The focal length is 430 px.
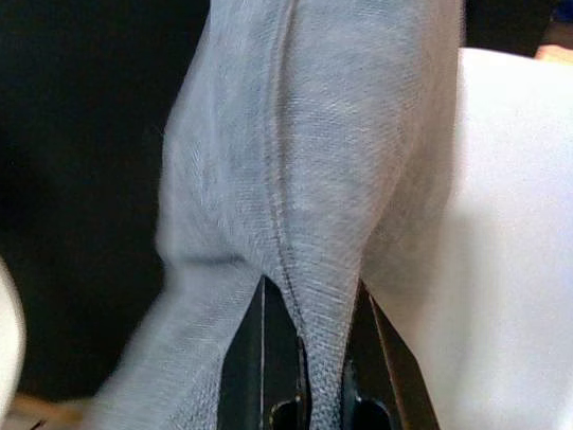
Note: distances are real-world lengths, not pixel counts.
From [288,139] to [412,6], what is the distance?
5.8 centimetres

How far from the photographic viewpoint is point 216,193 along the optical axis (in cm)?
11.0

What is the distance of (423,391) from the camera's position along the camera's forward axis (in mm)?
68

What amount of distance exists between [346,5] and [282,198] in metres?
0.06

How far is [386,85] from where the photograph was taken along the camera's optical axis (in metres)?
0.10

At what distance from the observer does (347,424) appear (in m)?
0.07

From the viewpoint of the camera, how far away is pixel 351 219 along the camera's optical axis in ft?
0.27

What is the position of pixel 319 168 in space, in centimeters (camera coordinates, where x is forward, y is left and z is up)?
(8.7, -0.7, 0.9)

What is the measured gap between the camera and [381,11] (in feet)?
0.37

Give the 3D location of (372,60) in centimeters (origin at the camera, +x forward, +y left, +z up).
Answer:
(10.4, -2.1, 3.7)

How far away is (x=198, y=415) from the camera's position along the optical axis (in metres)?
0.08

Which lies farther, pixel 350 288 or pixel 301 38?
pixel 301 38

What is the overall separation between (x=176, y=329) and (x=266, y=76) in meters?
0.07

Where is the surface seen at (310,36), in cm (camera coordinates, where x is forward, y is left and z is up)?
(10.8, -0.6, 4.5)

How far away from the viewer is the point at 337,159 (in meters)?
0.09

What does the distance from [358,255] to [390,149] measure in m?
0.03

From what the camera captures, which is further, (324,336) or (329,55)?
(329,55)

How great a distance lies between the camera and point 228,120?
0.11 m

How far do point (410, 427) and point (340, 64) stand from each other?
0.08 meters

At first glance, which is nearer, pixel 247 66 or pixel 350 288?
pixel 350 288
